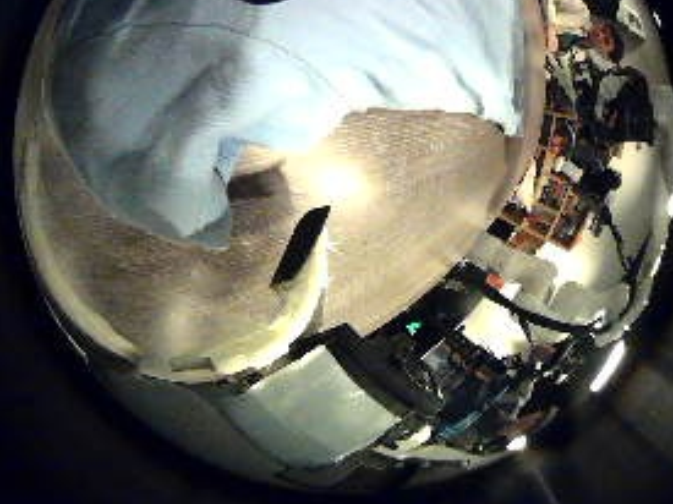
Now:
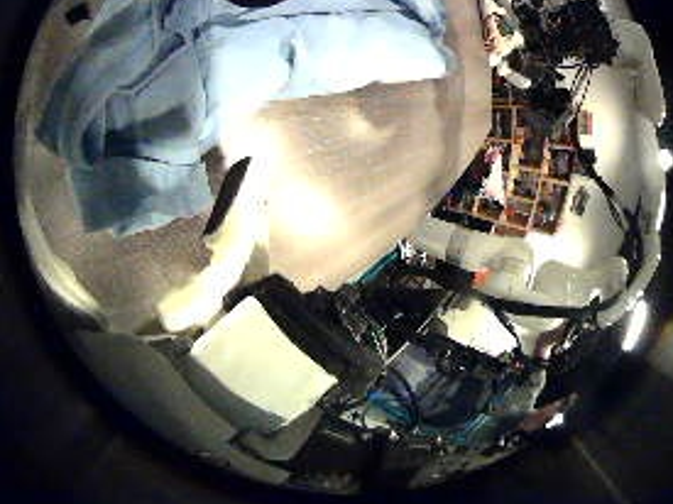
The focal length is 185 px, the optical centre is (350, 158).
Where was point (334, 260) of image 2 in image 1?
[423, 282]
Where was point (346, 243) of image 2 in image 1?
[435, 268]
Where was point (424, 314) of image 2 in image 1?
[459, 315]
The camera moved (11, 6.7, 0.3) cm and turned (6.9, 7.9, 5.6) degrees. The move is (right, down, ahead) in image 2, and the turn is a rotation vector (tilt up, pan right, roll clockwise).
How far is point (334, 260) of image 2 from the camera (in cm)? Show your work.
In image 1: (423, 282)
Lens distortion: too large to triangulate
Depth ≈ 20.6 cm
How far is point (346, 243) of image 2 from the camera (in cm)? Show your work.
In image 1: (435, 268)
Lens distortion: too large to triangulate
Depth ≈ 21.5 cm
